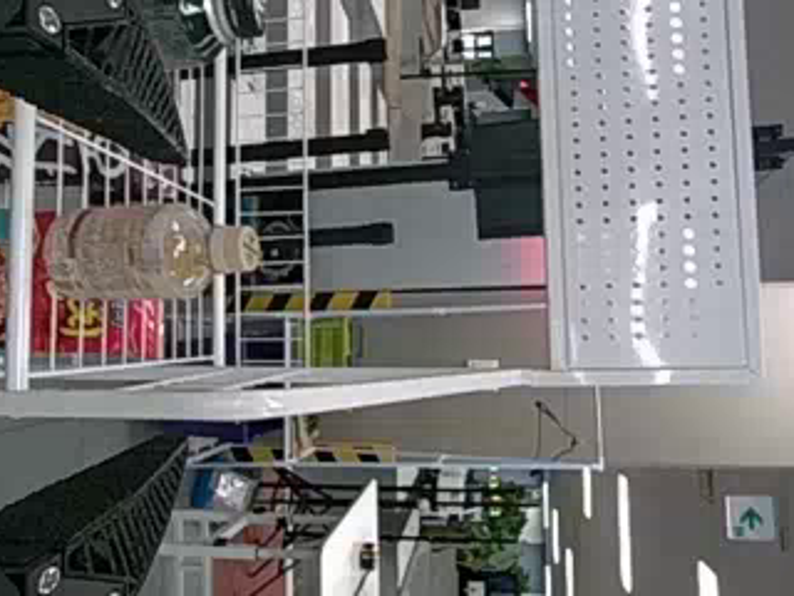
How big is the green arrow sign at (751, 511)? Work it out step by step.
Real size ≈ 21.6 cm
Endpoints: (751, 495), (751, 540)
Apparent size = 540 − 495 = 45 px
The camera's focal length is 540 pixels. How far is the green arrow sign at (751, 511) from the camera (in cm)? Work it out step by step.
Depth = focal length × real size ÷ apparent size = 540 × 21.6 ÷ 45 = 259.2 cm
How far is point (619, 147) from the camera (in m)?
0.52
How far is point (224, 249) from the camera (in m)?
0.34
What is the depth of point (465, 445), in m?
2.13
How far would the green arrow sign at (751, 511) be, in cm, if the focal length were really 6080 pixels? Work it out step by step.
Depth = focal length × real size ÷ apparent size = 6080 × 21.6 ÷ 45 = 2918.4 cm
